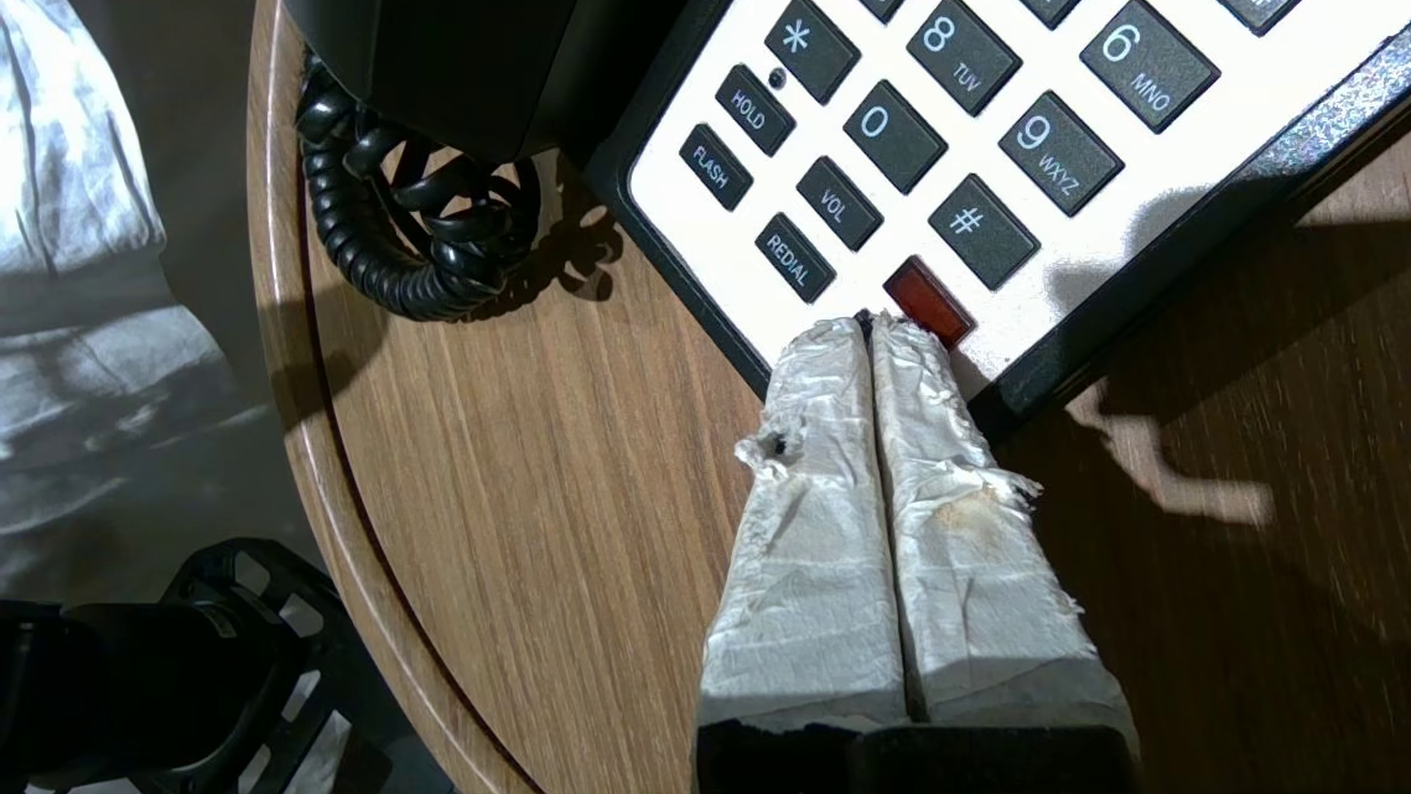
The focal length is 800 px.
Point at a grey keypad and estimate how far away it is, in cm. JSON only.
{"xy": [1142, 57], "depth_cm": 10.0}
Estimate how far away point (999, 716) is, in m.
0.068
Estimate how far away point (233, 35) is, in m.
0.378
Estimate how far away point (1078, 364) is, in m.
0.114
